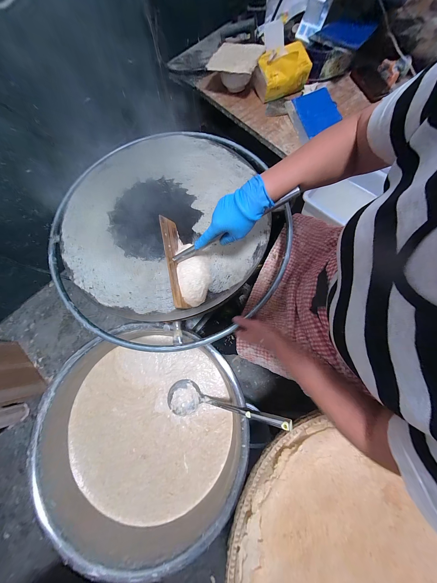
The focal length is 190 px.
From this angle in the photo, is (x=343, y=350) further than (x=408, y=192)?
Yes

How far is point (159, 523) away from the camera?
52.0 centimetres

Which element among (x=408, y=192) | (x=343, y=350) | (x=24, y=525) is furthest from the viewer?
(x=24, y=525)

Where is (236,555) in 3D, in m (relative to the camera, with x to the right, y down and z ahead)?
(0.041, 0.604, 0.428)

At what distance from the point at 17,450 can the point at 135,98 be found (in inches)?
65.01

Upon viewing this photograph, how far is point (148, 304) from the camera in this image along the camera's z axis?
455 mm

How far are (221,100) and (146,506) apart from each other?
1.306 m

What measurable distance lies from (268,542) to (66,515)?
1.677 ft

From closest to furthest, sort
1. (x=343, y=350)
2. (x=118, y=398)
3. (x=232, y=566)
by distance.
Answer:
1. (x=343, y=350)
2. (x=232, y=566)
3. (x=118, y=398)

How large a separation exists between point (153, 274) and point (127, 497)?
2.118ft

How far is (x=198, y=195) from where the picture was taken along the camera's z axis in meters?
0.532

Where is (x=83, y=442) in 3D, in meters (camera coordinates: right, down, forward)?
(-0.421, 0.471, 0.583)

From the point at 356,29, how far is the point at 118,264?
1020 mm

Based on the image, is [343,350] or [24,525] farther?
[24,525]

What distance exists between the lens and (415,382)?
0.181 m

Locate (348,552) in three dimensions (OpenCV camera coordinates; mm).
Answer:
(305, 611, 438)

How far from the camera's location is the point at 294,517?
0.442 m

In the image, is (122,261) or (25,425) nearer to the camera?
(122,261)

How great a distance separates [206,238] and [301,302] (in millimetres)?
295

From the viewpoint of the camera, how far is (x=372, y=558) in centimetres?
43.6

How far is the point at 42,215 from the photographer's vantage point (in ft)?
2.764

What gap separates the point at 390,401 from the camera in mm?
202

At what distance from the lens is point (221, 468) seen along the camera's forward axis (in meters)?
0.555
